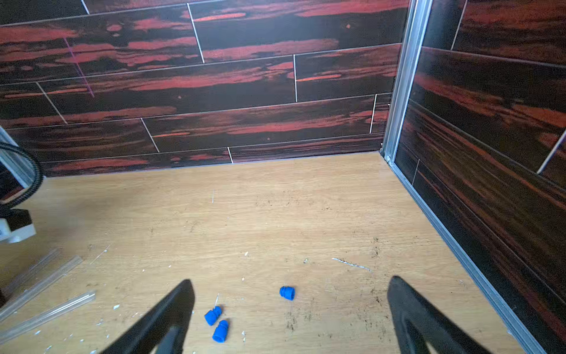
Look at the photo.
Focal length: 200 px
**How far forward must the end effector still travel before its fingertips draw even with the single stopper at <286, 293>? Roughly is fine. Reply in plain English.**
Around 127 millimetres forward.

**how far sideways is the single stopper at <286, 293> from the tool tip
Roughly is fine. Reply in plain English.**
It's 1 millimetre to the left.

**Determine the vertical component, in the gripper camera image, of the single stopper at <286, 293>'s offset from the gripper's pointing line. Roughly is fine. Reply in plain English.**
Target offset 189 millimetres down.

